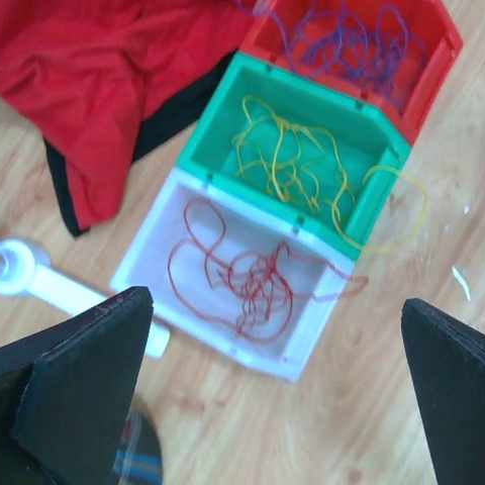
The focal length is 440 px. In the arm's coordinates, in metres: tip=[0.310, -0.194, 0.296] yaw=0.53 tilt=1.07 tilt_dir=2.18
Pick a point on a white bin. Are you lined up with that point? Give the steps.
White bin: pixel (142, 253)
Going straight down, the gripper lands at: (316, 319)
Gap right in the image ≈ -0.148 m
Gap up in the image ≈ 0.053 m
Image right, in the arm's axes = (cos(yaw), sin(yaw)) = (cos(0.53), sin(0.53)) = (0.863, 0.506)
Image up, in the arm's axes = (-sin(yaw), cos(yaw)) = (-0.506, 0.863)
Move = gap right × image right + gap up × image up = -0.148 × (0.863, 0.506) + 0.053 × (-0.506, 0.863) = (-0.155, -0.029) m
Target = tip + move = (0.310, -0.194) + (-0.155, -0.029) = (0.155, -0.223) m
Distance to move = √((-0.155)² + (-0.029)²) = 0.158 m
Lined up (within 0.02 m)? 0.158 ≥ 0.02, so no
